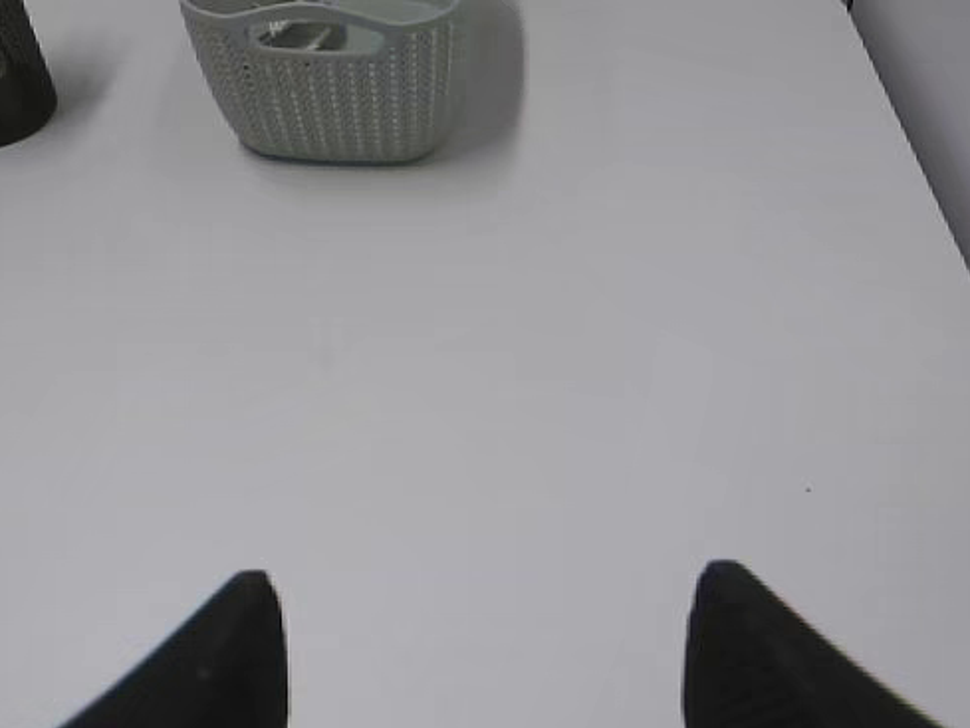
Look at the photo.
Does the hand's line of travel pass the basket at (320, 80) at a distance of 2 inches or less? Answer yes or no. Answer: no
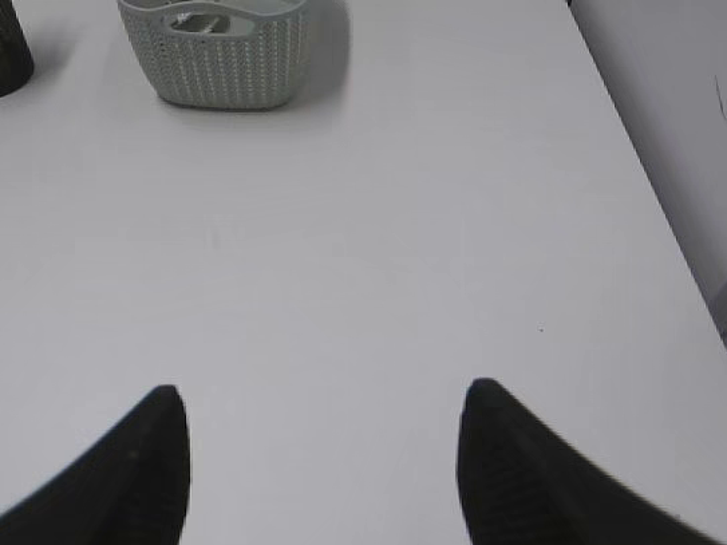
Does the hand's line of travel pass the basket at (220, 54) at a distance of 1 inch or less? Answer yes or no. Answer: no
